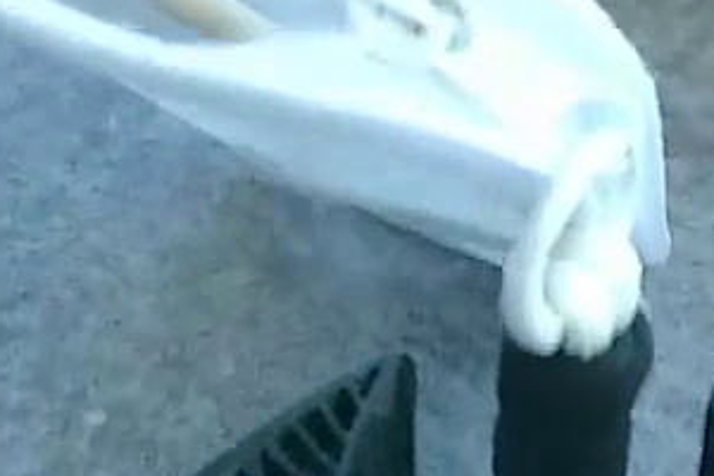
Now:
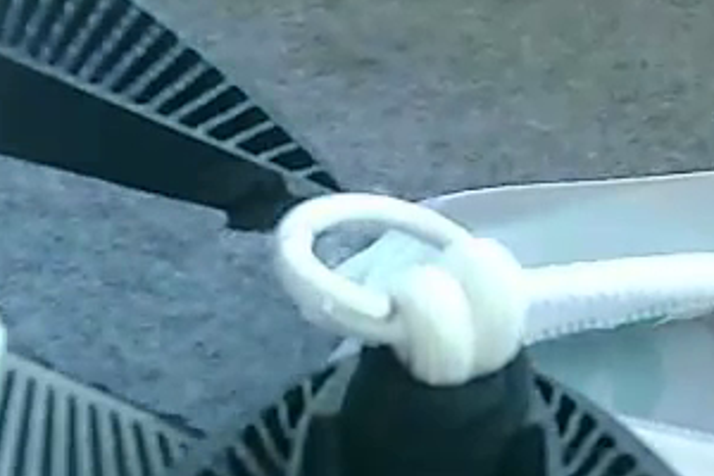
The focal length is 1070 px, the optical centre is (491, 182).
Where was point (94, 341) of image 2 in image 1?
hidden
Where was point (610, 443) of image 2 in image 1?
on the gripper
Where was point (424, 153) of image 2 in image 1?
out of view
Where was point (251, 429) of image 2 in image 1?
on the gripper
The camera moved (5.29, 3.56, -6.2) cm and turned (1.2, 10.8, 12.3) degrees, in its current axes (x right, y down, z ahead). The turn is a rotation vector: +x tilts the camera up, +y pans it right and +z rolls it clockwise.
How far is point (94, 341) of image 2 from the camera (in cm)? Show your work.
Match in image 1: hidden, so can't triangulate
Estimated depth ≈ 30.4 cm
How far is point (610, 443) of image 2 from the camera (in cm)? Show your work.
Match in image 1: it moves with the camera, so can't triangulate
Estimated depth ≈ 10.3 cm
